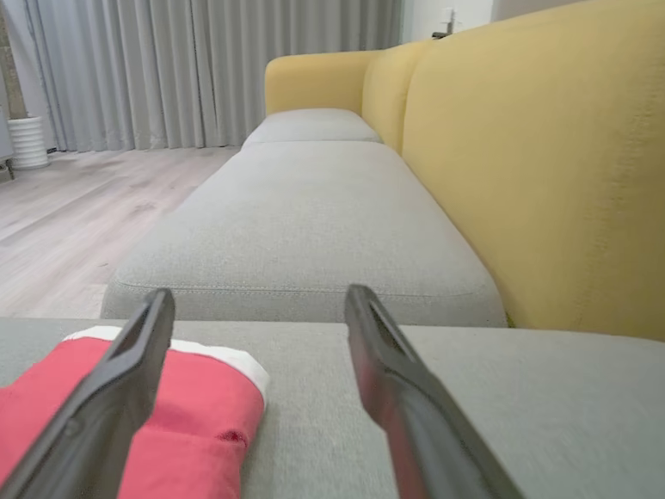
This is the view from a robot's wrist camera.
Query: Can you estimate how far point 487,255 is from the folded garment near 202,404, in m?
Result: Close to 0.61 meters.
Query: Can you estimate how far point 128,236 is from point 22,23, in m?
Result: Close to 2.85 meters.
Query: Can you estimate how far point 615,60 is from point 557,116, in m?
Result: Close to 0.09 meters.
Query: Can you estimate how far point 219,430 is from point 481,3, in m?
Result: Close to 1.90 meters.
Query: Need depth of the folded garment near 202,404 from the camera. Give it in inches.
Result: Estimated at 9 inches.
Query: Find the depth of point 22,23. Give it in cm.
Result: 306 centimeters from the camera.
